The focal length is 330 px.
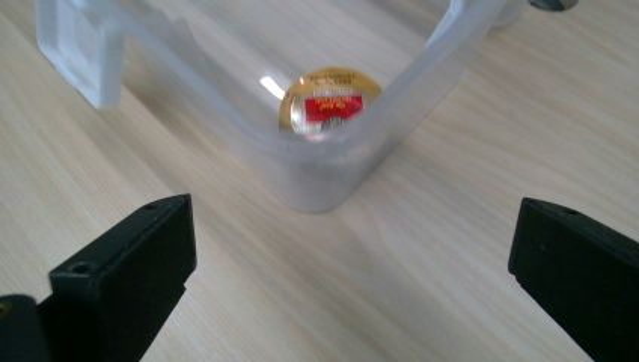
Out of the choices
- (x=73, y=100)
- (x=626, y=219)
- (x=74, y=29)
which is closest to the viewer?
(x=74, y=29)

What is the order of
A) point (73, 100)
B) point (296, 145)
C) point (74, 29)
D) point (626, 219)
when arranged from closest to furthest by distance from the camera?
point (296, 145), point (74, 29), point (626, 219), point (73, 100)

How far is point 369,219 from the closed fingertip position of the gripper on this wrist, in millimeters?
101

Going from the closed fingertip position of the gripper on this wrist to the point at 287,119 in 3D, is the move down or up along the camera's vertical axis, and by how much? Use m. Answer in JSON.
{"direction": "up", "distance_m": 0.045}

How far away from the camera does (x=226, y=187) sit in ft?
0.714

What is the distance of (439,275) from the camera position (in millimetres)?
195

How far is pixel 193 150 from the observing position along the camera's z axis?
228 mm

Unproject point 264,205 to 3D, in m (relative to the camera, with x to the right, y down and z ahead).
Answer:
(-0.035, 0.016, 0.213)

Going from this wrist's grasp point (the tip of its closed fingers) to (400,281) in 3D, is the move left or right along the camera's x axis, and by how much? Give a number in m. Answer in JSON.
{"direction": "right", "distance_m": 0.039}

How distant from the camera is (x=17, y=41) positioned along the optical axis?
266 millimetres

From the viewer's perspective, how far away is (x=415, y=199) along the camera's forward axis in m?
0.213

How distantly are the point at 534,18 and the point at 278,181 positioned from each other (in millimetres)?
251

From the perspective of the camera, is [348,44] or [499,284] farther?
[348,44]

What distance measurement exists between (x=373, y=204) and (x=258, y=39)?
6.35 inches

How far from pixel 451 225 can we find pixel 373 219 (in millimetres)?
49

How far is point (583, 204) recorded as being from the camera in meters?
0.210

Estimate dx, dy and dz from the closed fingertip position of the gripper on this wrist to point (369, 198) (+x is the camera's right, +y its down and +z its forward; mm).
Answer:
(24, 5, 101)

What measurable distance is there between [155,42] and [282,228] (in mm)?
122

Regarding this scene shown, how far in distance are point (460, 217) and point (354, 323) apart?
93mm

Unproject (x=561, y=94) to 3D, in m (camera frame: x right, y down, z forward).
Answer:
(0.180, -0.064, 0.241)

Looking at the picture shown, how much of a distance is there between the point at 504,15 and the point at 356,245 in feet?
0.740

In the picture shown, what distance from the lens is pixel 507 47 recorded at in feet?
0.845

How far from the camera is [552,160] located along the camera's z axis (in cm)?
22.2

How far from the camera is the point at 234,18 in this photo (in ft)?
0.889

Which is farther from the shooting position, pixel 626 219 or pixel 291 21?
pixel 291 21

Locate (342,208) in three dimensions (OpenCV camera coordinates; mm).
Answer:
(15, 18, 211)

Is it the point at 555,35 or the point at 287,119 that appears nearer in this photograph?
the point at 287,119
